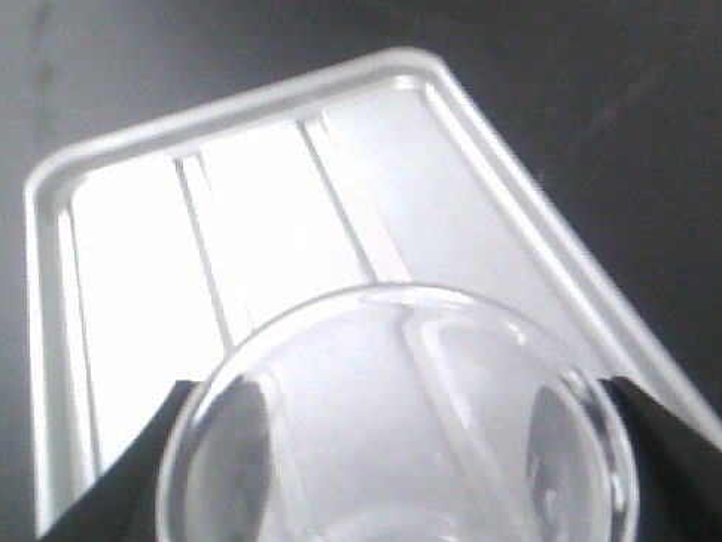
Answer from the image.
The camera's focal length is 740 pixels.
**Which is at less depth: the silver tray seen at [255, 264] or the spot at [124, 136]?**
The silver tray seen at [255, 264], I think.

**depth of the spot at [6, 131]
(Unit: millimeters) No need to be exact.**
About 274 millimetres.

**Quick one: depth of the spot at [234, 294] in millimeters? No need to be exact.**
It's roughly 210 millimetres from the lens.

